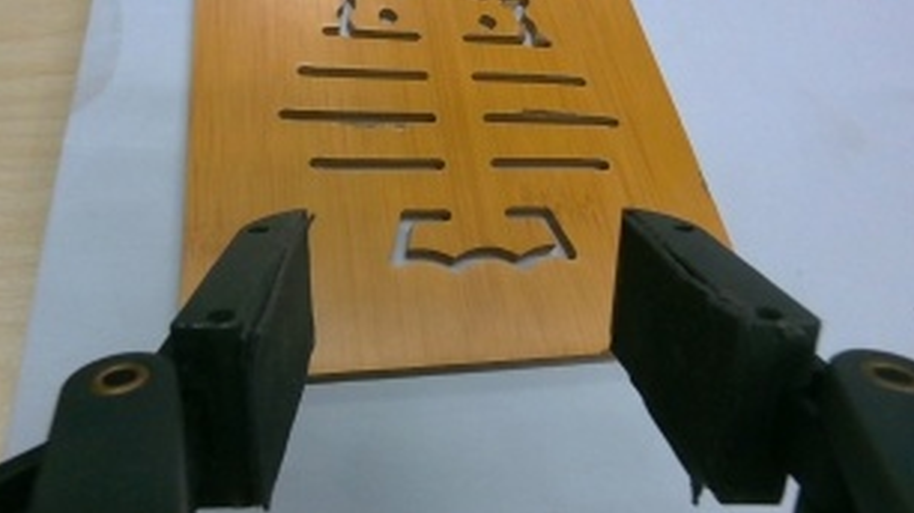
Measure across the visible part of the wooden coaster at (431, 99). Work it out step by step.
Real span ≈ 14.0 cm
Edge pixels: (188, 147), (701, 173)
Span in the image = √((701 − 188)² + (173 − 147)²) = 514 px
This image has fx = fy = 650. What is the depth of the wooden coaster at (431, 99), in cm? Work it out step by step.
Distance from the camera = focal length × real span / span in the image = 650 × 14.0 / 514 = 17.7 cm
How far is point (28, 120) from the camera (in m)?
0.177
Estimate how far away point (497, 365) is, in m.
0.147
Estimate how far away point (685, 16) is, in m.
0.228
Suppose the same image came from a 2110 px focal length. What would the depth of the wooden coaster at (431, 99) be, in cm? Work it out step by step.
Distance from the camera = focal length × real span / span in the image = 2110 × 14.0 / 514 = 57.5 cm
